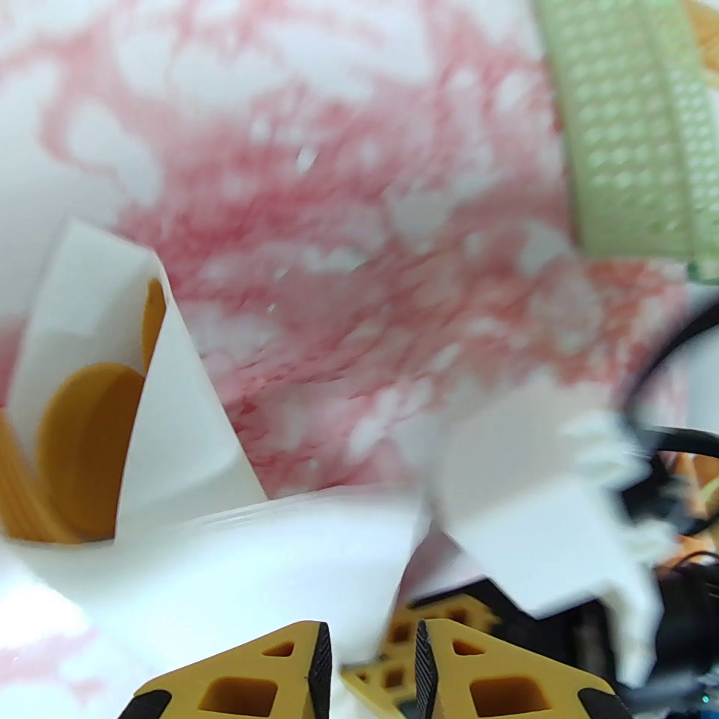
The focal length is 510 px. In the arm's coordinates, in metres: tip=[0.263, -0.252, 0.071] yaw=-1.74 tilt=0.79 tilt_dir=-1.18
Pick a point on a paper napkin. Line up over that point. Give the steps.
Paper napkin: at (202, 484)
Spot straight below the gripper: (206, 534)
Gap right in the picture ≈ -0.001 m
Gap up in the picture ≈ 0.015 m
Picture right, in the arm's axes = (cos(yaw), sin(yaw)) = (cos(-1.74), sin(-1.74)) = (-0.168, -0.986)
Picture up, in the arm's axes = (-sin(yaw), cos(yaw)) = (0.986, -0.168)
Move = gap right × picture right + gap up × picture up = -0.001 × (-0.168, -0.986) + 0.015 × (0.986, -0.168) = (0.015, -0.002) m
Target = tip + move = (0.263, -0.252) + (0.015, -0.002) = (0.278, -0.254) m
Distance to move = √(0.015² + (-0.002)²) = 0.015 m
Lined up before moving (within 0.02 m)? 0.015 < 0.02, so yes
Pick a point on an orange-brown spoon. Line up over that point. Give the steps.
Orange-brown spoon: at (87, 445)
Spot straight below the gripper: (206, 534)
Gap right in the picture ≈ -0.032 m
Gap up in the picture ≈ 0.028 m
Picture right, in the arm's axes = (cos(yaw), sin(yaw)) = (cos(-1.74), sin(-1.74)) = (-0.168, -0.986)
Picture up, in the arm's axes = (-sin(yaw), cos(yaw)) = (0.986, -0.168)
Move = gap right × picture right + gap up × picture up = -0.032 × (-0.168, -0.986) + 0.028 × (0.986, -0.168) = (0.033, 0.027) m
Target = tip + move = (0.263, -0.252) + (0.033, 0.027) = (0.296, -0.225) m
Distance to move = √(0.033² + 0.027²) = 0.043 m
Lined up before moving (within 0.02 m)? 0.043 ≥ 0.02, so no
